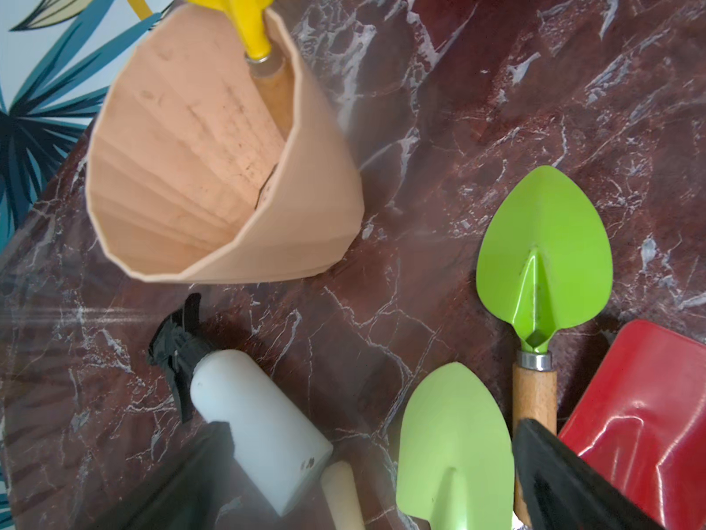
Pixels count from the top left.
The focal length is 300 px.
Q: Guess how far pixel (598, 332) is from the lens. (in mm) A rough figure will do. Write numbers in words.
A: One hundred seventy-one millimetres
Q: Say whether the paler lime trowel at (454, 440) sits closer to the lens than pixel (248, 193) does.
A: Yes
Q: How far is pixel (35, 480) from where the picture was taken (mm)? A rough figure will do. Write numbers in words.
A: Three hundred fifty-one millimetres
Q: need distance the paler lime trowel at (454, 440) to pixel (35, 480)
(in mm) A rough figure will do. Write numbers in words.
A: Four hundred sixty-two millimetres
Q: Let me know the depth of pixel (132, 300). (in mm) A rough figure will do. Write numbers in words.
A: Three hundred thirty-two millimetres
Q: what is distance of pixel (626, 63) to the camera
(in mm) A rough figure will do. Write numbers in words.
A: One hundred eighty-three millimetres
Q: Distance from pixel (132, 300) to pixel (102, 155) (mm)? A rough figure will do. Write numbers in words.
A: Two hundred three millimetres
